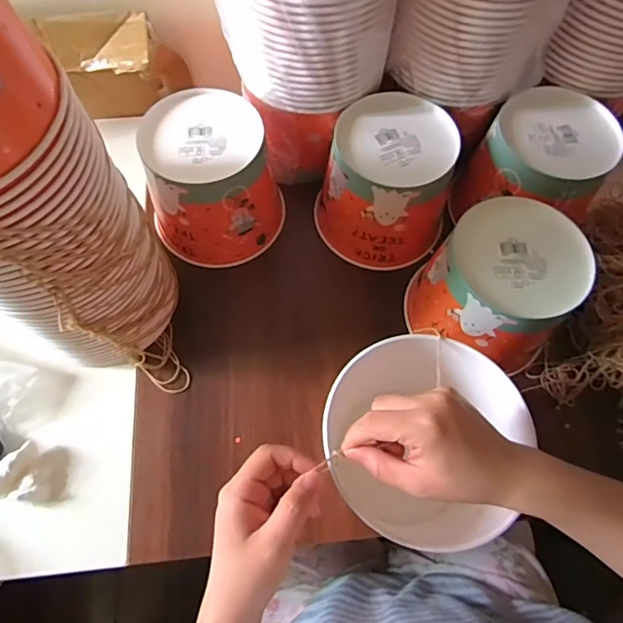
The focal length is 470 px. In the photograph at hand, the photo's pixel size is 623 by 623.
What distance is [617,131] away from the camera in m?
0.503

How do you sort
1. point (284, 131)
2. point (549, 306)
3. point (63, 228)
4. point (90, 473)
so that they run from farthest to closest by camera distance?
point (284, 131), point (90, 473), point (549, 306), point (63, 228)

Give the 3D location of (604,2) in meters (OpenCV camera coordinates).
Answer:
(0.282, -0.296, 0.449)

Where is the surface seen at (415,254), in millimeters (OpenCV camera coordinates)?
(126, -69, 565)

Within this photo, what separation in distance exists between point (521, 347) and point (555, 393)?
0.089m

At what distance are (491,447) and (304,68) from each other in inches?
14.96

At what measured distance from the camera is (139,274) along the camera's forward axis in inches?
17.68

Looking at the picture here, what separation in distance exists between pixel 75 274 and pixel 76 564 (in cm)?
28.1

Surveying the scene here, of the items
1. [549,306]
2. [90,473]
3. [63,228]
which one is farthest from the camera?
[90,473]

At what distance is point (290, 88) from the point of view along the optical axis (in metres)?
0.476

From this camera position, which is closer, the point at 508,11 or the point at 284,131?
the point at 508,11

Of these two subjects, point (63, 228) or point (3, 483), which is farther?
point (3, 483)

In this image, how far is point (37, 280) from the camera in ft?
1.134

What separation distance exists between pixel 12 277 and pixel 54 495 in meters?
0.249

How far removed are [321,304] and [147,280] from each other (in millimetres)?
201

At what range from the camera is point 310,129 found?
0.535 meters

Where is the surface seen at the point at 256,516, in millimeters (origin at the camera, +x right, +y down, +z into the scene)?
(-36, 133, 303)

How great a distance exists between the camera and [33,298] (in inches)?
14.28

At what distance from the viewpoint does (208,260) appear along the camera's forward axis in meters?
0.566

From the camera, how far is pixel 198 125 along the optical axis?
50.5cm

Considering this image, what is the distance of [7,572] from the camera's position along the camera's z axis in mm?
442

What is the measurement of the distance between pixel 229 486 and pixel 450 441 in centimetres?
14.8

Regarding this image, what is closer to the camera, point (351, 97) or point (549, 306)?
point (549, 306)
